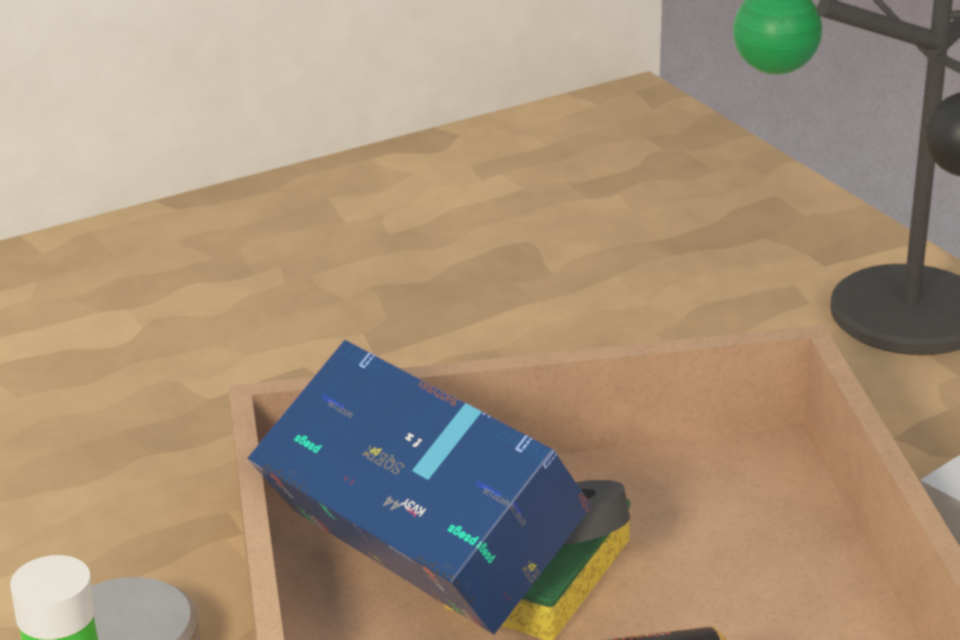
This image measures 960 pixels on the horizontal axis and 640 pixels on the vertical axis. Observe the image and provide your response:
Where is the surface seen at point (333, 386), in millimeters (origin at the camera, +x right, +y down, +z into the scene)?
(-88, 40, 1230)

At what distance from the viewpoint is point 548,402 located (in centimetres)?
135.4

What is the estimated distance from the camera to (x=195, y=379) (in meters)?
1.47

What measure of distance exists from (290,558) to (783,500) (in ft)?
1.05

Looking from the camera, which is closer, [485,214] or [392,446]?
[392,446]

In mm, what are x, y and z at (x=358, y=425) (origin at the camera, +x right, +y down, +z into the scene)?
(-72, 62, 1205)

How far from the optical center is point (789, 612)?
122.8 cm

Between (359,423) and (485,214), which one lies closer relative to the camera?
(359,423)

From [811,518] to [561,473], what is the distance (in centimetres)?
23.1

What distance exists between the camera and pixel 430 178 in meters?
1.74

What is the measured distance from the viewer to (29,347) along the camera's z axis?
1.51 metres

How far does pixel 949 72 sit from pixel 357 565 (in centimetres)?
252.2

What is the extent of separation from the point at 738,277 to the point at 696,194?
0.469 feet

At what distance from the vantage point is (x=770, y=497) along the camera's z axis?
52.37 inches

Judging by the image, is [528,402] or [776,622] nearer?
[776,622]

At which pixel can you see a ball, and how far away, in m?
[777,34], 1.508 m

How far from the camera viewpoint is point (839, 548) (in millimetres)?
1282

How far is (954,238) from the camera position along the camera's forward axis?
304.0cm
